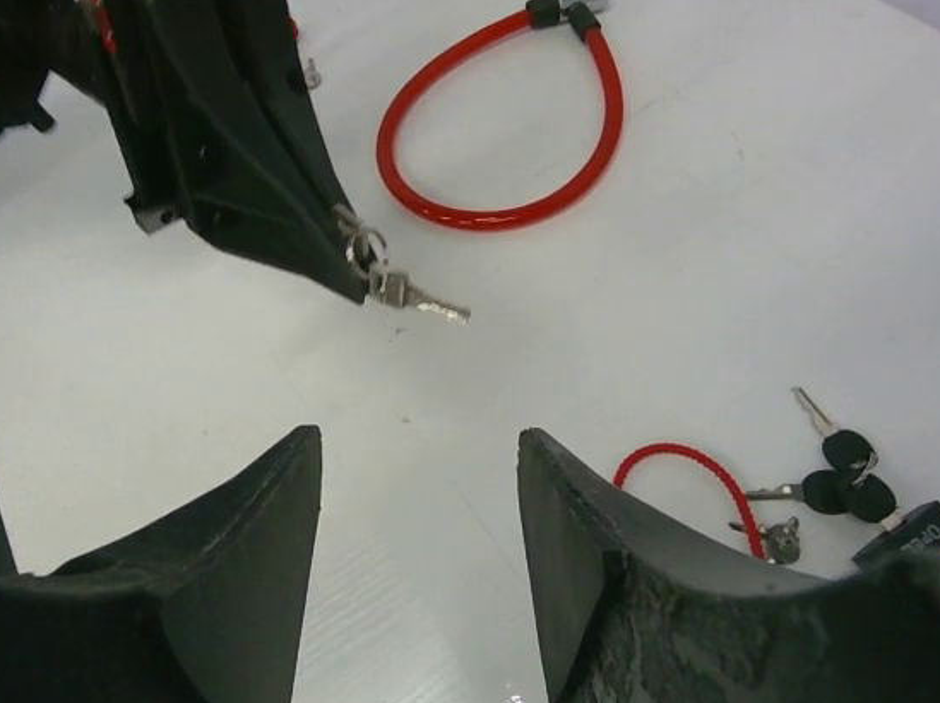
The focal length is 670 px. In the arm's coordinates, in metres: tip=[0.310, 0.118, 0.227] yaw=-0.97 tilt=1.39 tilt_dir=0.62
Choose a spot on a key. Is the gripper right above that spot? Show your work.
Key: at (848, 452)
Spot straight below the gripper: (486, 606)
Gap right in the image ~ 0.187 m
Gap up in the image ~ 0.067 m
Image right, in the arm's axes = (cos(yaw), sin(yaw)) = (cos(-0.97), sin(-0.97)) = (0.565, -0.825)
Image up, in the arm's axes = (-sin(yaw), cos(yaw)) = (0.825, 0.565)
Move = gap right * image right + gap up * image up = 0.187 * (0.565, -0.825) + 0.067 * (0.825, 0.565) = (0.161, -0.116) m
Goal = tip + move = (0.310, 0.118) + (0.161, -0.116) = (0.471, 0.002) m
Length of the move = sqrt(0.161**2 + (-0.116)**2) = 0.198 m
Lined up (within 0.02 m)? 0.198 >= 0.02, so no
